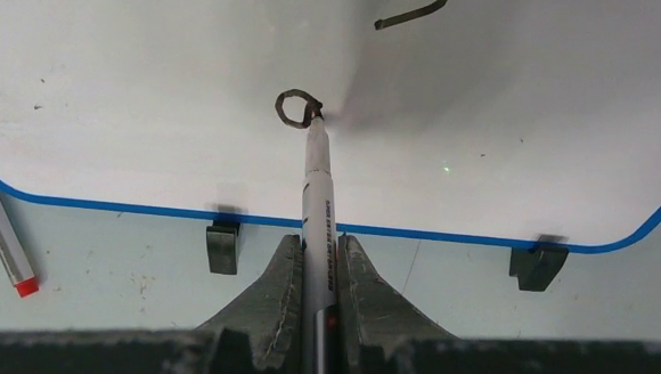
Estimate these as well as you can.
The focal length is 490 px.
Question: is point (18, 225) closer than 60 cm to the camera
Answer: Yes

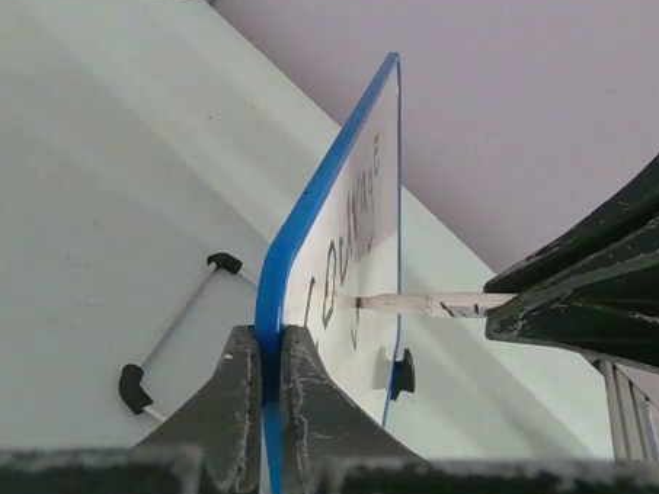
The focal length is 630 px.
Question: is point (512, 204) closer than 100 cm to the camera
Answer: Yes

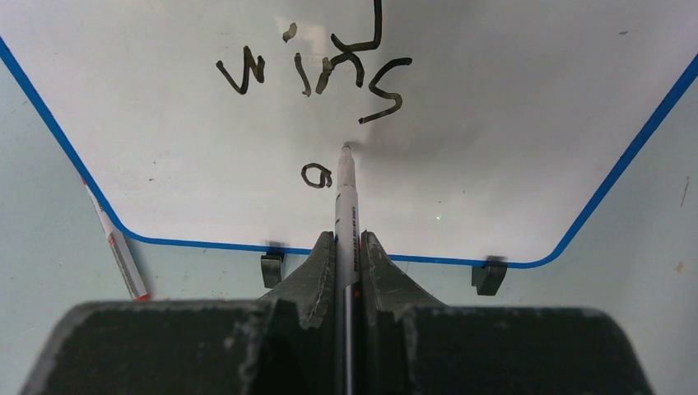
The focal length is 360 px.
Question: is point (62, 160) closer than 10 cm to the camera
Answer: No

